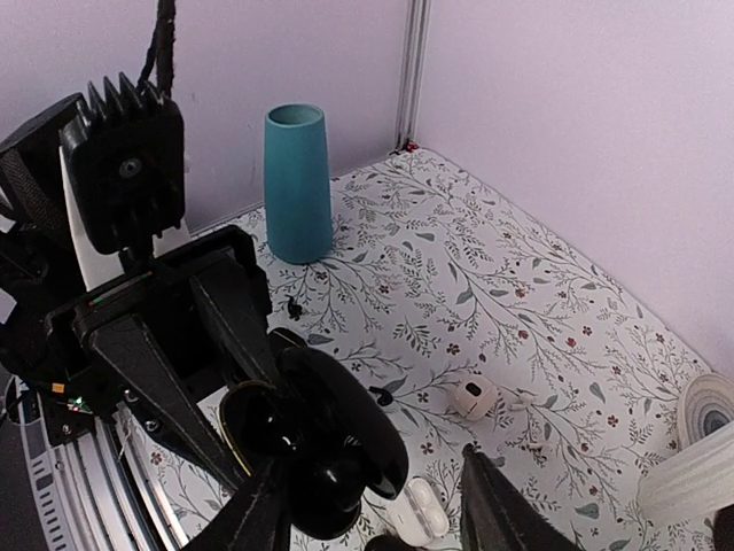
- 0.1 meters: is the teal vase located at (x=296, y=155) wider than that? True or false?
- False
